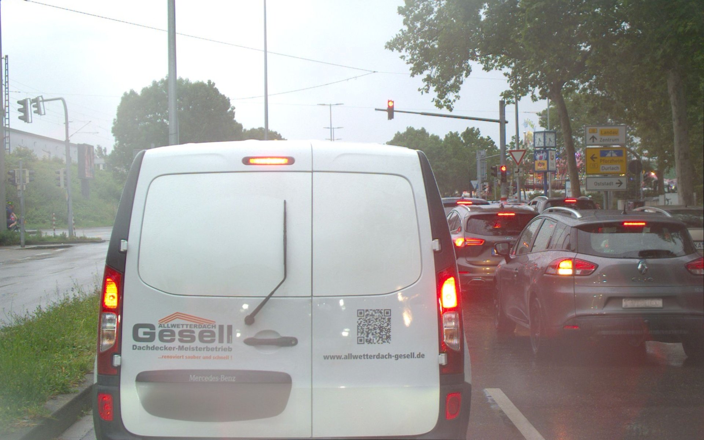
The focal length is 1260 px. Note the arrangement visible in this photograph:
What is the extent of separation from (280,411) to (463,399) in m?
0.81

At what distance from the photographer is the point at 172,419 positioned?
5.48 meters

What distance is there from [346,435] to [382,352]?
391 mm

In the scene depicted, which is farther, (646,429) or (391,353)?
(646,429)

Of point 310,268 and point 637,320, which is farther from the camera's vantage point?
point 637,320

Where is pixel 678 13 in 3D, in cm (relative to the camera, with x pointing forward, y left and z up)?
(3432, -897, 547)

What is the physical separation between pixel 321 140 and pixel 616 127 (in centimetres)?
3916

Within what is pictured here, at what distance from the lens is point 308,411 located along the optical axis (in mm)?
5459

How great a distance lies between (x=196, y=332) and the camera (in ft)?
18.1

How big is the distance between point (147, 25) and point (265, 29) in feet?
1.75

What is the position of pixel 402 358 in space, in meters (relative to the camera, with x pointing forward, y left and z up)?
(5.49, -0.23, -0.62)

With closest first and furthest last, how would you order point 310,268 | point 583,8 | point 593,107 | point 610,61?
point 310,268 < point 583,8 < point 610,61 < point 593,107

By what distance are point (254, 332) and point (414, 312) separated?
27.8 inches

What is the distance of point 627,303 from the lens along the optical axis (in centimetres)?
1130

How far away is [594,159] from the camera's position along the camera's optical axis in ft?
142

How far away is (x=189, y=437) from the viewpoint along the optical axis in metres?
5.45

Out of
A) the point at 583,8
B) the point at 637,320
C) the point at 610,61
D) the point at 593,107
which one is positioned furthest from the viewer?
the point at 593,107

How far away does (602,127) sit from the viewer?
143ft

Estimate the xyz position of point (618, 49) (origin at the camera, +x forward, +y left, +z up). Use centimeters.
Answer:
(3828, -819, 503)

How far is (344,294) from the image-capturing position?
18.0 feet

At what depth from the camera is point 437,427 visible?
217 inches

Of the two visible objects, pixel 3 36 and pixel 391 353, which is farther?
pixel 3 36

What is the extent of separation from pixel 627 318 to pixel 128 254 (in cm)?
677
